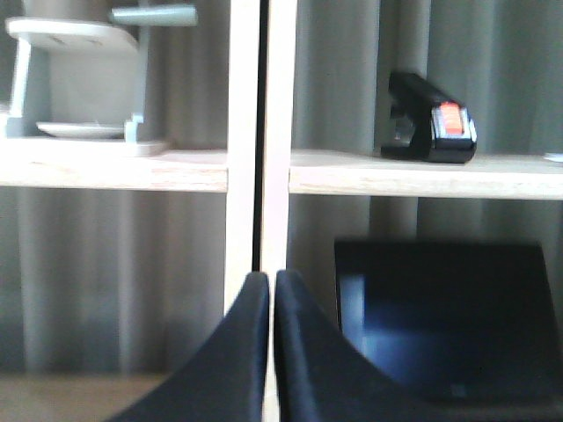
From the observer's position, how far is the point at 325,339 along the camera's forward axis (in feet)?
0.29

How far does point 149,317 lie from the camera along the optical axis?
701 mm

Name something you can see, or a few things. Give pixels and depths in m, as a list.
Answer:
- plate (84,130): 0.387 m
- stapler (430,130): 0.369 m

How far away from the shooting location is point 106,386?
0.58 metres

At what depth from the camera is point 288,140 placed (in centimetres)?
28.7

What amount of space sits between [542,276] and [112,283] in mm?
640

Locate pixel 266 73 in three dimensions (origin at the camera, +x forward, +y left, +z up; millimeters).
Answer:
(282, 2, 78)

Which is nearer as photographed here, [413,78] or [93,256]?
[413,78]

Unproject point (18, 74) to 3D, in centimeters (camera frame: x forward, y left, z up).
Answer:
(41.1, 23.3, 11.2)

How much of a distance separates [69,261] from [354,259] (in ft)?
1.43

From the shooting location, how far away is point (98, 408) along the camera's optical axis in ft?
1.76

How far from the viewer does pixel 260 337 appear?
0.292ft

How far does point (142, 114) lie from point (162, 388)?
0.35 m

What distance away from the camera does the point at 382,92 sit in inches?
27.12

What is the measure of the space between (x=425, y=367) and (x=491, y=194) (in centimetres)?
35.5

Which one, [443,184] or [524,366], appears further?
[524,366]

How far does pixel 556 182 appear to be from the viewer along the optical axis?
30.9cm

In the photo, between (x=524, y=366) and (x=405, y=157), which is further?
(x=524, y=366)
